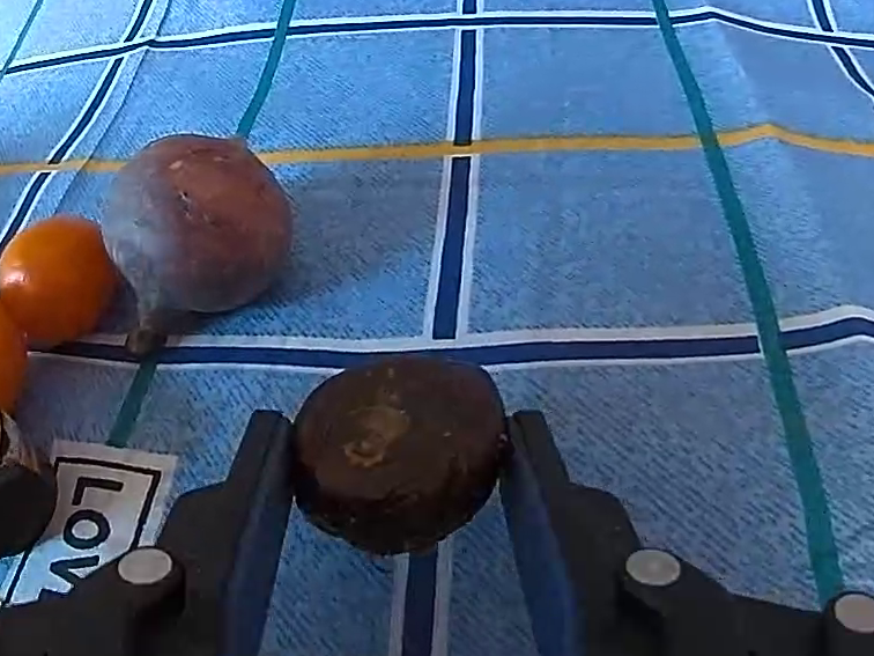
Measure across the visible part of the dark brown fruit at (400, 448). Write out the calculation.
Actual span ≈ 3.3 cm
Opposite edges: (400, 355), (400, 554)
Span in pixels = 554 - 355 = 199 px
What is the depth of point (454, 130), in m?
0.228
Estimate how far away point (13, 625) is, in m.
0.066
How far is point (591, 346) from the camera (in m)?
0.159
